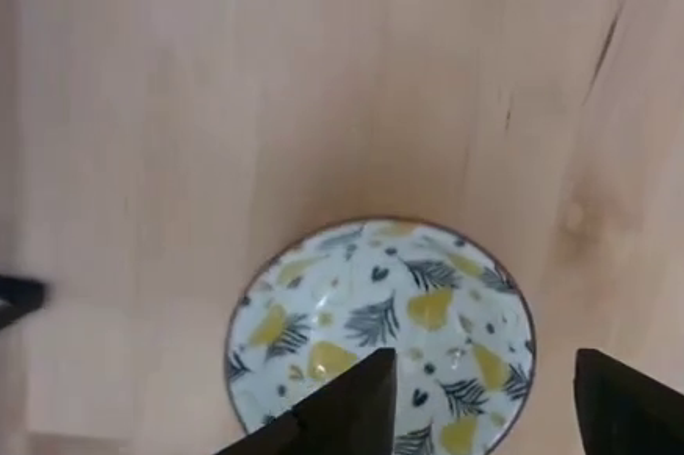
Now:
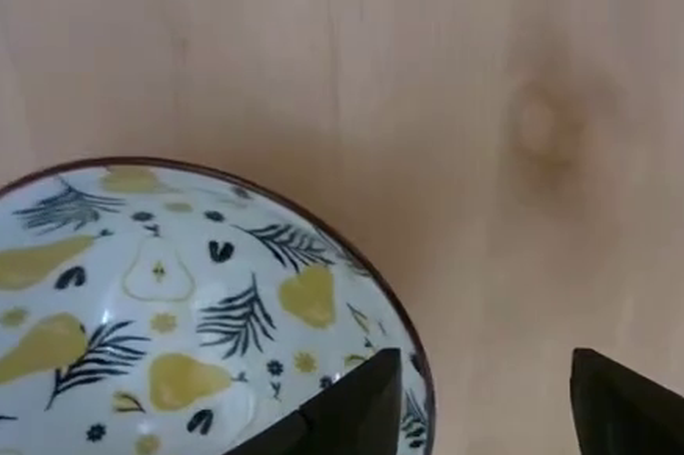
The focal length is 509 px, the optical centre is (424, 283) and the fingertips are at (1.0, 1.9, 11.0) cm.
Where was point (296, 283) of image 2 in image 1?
[422, 300]
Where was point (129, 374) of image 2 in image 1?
[297, 352]
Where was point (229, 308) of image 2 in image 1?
[370, 313]
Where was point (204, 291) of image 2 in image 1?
[356, 300]
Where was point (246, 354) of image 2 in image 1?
[373, 345]
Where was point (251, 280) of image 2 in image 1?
[390, 295]
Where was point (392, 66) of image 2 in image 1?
[500, 169]
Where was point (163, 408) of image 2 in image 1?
[315, 379]
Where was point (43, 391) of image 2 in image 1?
[262, 356]
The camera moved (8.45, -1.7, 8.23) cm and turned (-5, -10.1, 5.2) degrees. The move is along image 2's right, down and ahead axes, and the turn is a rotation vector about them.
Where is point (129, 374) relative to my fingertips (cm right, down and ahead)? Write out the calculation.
Match in image 1: (297, 352)
Lens distortion: small
Without the rotation = (297, 352) rotated by (5, 10.1, -5.2) degrees = (394, 313)
Parallax in x = 394 - 129 = 265 px
Pixels from centre = 394 - 424 = -30 px
Depth = (focal length * move right - pixels from centre * move ahead) / parallax = (509 * 8.45 - (-30) * 8.23) / 265 = (4301.05 - (-246.9)) / 265 = 4547.95 / 265 = 17.2 cm
Right of the camera = (x - centre x) * depth / focal length = (129 - 424) * 17.2 / 509 = -10.0 cm
Down from the camera = (y - centre y) * depth / focal length = (374 - 283) * 17.2 / 509 = 3.1 cm
From the fingertips = (right, down, depth) - fingertips = (-10.0, 3.1, 17.2) - (1.0, 1.9, 11.0) = (-11.0, 1.2, 6.2) cm
Between the fingers? no
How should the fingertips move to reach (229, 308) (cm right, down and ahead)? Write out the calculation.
Match in image 1: (370, 313)
Lens distortion: small
Without the rotation = (370, 313) rotated by (5, 10.1, -5.2) degrees = (461, 269)
Parallax in x = 461 - 229 = 232 px
Pixels from centre = 461 - 424 = 37 px
Depth = (focal length * move right - pixels from centre * move ahead) / parallax = (509 * 8.45 - 37 * 8.23) / 232 = (4301.05 - 304.51) / 232 = 3996.54 / 232 = 17.2 cm
Right of the camera = (x - centre x) * depth / focal length = (229 - 424) * 17.2 / 509 = -6.6 cm
Down from the camera = (y - centre y) * depth / focal length = (308 - 283) * 17.2 / 509 = 0.8 cm
From the fingertips = (right, down, depth) - fingertips = (-6.6, 0.8, 17.2) - (1.0, 1.9, 11.0) = (-7.6, -1.1, 6.2) cm
Between the fingers? no
